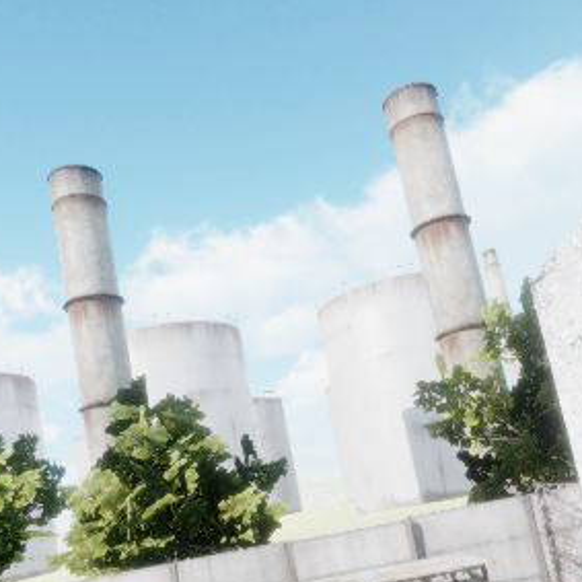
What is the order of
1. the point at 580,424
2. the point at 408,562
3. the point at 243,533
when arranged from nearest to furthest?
the point at 580,424, the point at 408,562, the point at 243,533

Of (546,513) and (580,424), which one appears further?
(546,513)

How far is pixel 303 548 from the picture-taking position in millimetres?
14901

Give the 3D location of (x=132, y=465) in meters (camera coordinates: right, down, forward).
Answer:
(-4.51, 5.06, 18.15)

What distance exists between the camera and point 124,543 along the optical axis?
16612mm

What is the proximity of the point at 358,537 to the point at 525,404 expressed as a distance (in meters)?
6.26

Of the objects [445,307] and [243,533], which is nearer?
[243,533]

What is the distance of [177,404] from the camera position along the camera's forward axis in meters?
19.4

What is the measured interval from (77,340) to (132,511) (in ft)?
169

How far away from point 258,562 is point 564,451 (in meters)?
8.32

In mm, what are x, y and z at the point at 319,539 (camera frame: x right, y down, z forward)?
(675, 5998, 14922)

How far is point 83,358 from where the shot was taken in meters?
64.7

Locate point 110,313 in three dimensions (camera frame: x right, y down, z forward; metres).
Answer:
(-18.16, 2.83, 66.57)

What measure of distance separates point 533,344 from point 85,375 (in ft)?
175

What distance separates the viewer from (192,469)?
702 inches

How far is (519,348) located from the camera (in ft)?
63.1

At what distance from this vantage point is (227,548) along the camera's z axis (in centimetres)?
1621

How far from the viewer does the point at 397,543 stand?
14.8 metres

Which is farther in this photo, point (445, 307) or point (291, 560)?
point (445, 307)

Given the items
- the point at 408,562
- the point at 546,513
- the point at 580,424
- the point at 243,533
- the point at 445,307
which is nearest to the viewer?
the point at 580,424

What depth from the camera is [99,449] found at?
2431 inches

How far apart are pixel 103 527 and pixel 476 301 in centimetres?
5148

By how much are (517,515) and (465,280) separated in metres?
49.5
